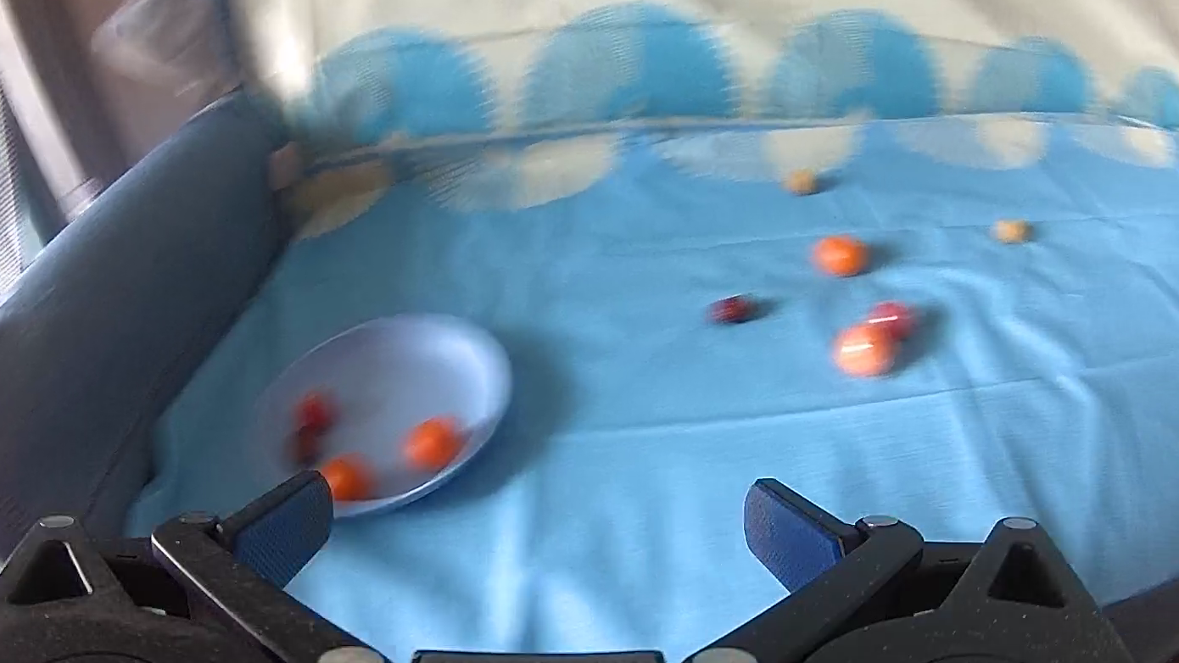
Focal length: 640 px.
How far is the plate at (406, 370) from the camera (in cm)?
48.4
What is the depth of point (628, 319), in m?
0.527
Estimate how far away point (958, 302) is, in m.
0.462
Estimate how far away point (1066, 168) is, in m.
0.578
